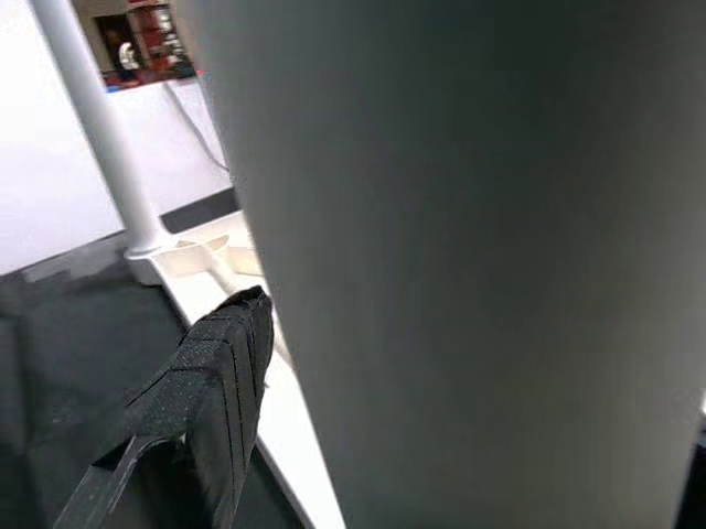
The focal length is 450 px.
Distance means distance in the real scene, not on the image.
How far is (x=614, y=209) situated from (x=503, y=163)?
0.53 inches

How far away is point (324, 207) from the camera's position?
51mm

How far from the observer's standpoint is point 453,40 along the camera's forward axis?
0.136 ft

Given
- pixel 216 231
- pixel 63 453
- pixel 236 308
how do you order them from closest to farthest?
pixel 236 308, pixel 63 453, pixel 216 231

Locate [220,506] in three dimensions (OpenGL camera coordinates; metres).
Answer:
(-0.020, -0.037, -0.067)

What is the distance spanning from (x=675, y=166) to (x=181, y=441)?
0.068m

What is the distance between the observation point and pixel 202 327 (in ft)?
0.274

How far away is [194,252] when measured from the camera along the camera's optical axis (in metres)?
0.453

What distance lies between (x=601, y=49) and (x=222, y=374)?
67 millimetres

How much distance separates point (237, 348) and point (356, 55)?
0.185 ft

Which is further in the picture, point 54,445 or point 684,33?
point 54,445

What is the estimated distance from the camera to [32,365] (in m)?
0.362

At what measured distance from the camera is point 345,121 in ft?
0.151

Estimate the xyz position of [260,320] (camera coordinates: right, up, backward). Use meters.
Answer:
(-0.020, -0.012, -0.095)

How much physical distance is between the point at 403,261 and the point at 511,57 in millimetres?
23

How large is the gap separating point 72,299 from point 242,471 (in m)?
0.475

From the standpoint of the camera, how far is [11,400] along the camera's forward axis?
1.064ft

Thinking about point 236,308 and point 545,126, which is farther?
point 236,308

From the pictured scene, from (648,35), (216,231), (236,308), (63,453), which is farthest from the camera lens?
(216,231)

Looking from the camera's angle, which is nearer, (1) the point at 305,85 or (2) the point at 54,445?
(1) the point at 305,85

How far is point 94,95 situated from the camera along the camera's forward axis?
450 mm

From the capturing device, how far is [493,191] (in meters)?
0.046

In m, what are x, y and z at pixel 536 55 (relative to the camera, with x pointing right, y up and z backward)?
(0.017, 0.020, -0.042)
